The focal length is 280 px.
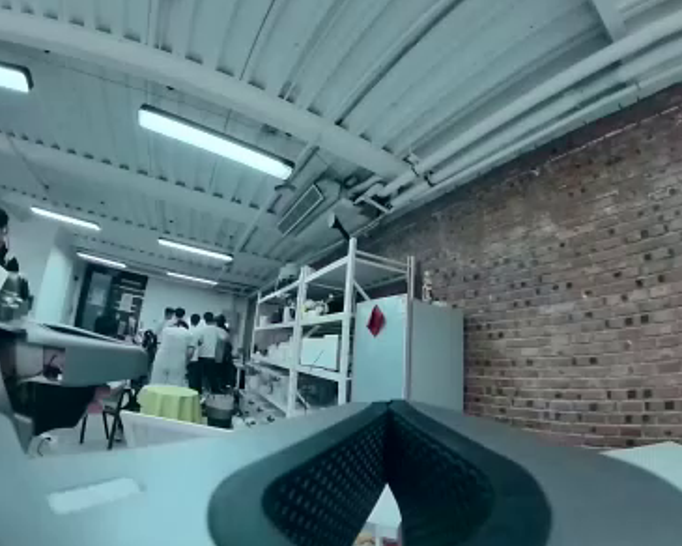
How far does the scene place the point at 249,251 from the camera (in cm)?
509.9

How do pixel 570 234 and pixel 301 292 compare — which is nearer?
pixel 570 234

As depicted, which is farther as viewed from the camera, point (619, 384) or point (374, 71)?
point (374, 71)

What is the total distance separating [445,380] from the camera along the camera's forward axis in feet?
4.955

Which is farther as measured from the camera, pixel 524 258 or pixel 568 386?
pixel 524 258

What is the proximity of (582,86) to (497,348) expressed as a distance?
1559 millimetres

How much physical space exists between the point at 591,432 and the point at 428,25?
7.556 feet

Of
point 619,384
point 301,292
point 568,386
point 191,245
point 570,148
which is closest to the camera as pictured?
point 619,384

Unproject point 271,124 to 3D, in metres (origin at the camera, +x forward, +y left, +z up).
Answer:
(1.912, 0.526, 1.067)

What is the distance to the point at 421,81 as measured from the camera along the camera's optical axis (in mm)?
1575

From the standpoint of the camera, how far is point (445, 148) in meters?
1.660

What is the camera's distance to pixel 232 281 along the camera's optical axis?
5.581 metres

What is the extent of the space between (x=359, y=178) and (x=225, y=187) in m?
1.673

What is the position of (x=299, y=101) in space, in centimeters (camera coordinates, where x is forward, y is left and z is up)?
(189.6, 33.3, 124.7)

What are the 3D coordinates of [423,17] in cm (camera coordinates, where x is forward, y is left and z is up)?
(112.7, -38.2, 134.9)

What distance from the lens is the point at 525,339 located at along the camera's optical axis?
4.414 feet

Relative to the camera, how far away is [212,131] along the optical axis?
5.945ft

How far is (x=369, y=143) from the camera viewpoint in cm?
219.3

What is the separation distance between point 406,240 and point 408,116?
1.067 metres

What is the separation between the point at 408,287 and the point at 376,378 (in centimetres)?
92.1

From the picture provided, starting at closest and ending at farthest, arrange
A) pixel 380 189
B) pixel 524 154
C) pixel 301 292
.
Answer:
pixel 524 154
pixel 380 189
pixel 301 292

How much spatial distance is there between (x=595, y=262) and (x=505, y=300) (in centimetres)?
56.4

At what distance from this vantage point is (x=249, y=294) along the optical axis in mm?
5836
